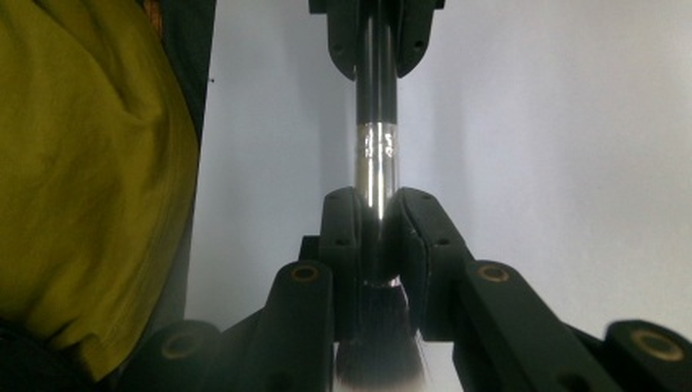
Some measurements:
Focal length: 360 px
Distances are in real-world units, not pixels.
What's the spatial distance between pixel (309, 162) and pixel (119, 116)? Looks like 6.0 in.
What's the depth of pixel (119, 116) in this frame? Roughly 9.1 in.
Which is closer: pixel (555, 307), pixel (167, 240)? I'd say pixel (555, 307).
